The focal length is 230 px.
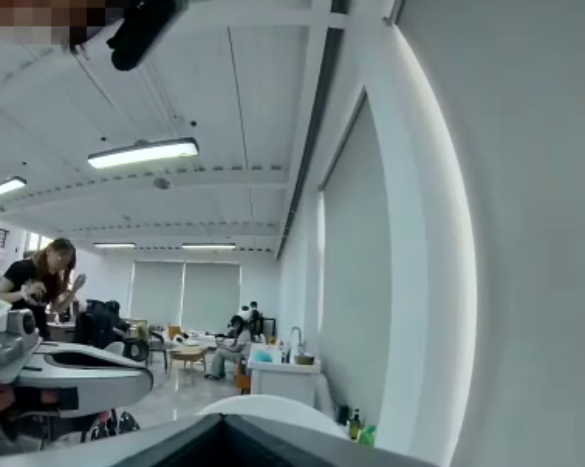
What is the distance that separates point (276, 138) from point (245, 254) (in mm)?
1965

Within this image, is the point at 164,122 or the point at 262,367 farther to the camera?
the point at 164,122

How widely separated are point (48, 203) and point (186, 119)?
8.639 feet

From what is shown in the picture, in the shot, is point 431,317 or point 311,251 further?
point 311,251

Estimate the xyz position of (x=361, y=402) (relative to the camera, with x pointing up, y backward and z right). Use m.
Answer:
(-0.924, -1.139, 0.448)

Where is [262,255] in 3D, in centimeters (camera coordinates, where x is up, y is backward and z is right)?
(-35.6, -382.6, -48.1)

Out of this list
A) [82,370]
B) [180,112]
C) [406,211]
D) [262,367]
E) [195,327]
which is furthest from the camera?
[195,327]

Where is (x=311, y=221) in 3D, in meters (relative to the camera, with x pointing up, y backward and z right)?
(0.124, -2.587, 0.205)

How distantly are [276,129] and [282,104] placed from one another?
304 mm

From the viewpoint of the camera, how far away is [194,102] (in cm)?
186.2

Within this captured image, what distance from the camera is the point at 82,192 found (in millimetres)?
2527

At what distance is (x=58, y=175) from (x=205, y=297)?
9.228 ft

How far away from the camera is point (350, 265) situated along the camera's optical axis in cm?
171.6

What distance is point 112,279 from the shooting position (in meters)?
3.11

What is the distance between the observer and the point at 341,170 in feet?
6.81

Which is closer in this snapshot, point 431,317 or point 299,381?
point 431,317

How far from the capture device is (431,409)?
0.55 m

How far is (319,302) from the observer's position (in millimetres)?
2308

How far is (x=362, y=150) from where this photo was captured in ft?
5.35

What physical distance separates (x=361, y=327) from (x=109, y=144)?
2.88m

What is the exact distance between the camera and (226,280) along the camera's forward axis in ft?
11.69

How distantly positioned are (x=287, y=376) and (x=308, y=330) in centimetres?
91.0

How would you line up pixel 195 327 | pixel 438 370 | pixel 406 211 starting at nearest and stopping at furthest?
1. pixel 438 370
2. pixel 406 211
3. pixel 195 327
